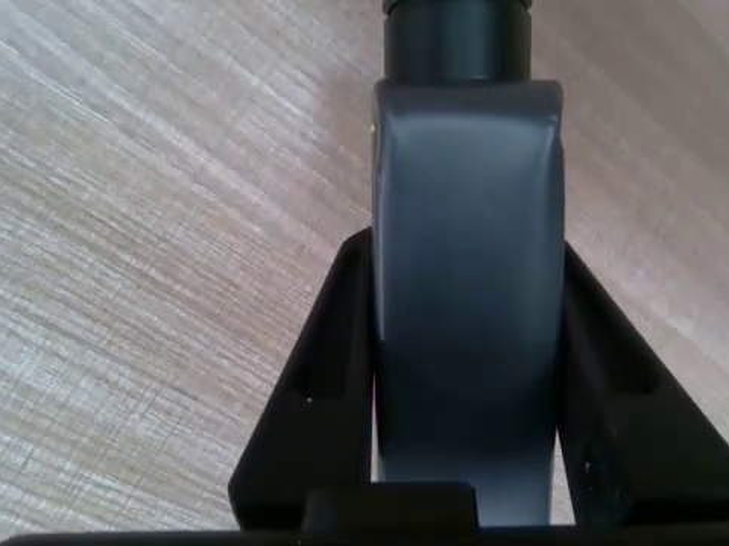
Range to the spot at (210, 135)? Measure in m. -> roughly 0.156 m
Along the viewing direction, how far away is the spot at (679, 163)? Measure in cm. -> roughly 18.5 cm
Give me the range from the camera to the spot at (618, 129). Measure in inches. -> roughly 7.1 in
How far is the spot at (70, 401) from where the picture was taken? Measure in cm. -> roughly 16.0 cm
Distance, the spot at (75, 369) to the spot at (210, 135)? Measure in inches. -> roughly 3.3 in
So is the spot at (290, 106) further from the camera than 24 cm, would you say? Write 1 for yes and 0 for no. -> 0
